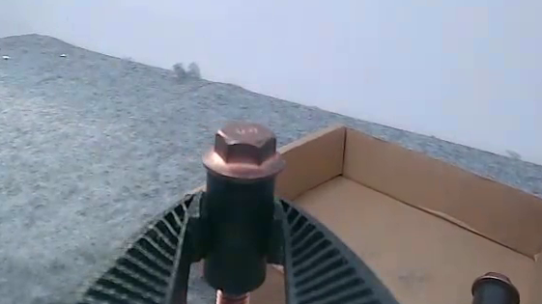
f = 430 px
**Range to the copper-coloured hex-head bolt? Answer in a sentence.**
The depth is 107 millimeters.

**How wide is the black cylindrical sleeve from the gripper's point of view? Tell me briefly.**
Somewhere near 16 millimeters.

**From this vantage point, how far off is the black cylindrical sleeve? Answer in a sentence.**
Its depth is about 113 millimeters.

